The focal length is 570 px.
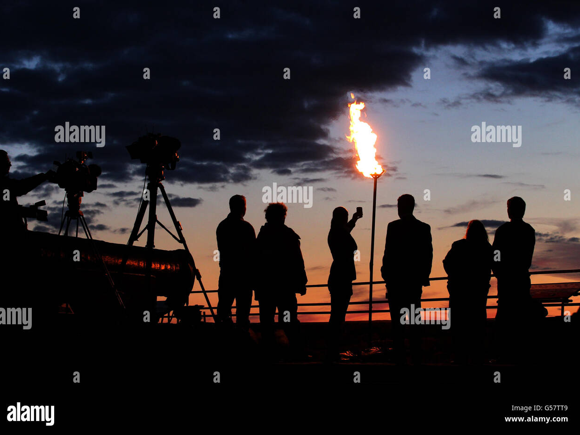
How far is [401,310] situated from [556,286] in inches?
163

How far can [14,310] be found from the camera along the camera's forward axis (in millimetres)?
7168

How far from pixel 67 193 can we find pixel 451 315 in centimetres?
615

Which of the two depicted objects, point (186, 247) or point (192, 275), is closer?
point (186, 247)

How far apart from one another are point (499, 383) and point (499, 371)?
0.43 feet

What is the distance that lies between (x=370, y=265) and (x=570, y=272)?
435 centimetres

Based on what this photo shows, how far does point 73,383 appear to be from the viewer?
7015 mm

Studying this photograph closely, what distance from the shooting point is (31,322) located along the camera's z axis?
722cm

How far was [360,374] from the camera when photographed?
249 inches

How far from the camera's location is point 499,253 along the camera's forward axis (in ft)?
24.2

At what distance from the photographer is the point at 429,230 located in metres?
7.11

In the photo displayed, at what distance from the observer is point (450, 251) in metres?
7.49

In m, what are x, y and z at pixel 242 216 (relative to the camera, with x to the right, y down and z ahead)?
(-0.68, -0.02, 8.15)

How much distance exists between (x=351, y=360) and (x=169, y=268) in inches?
390
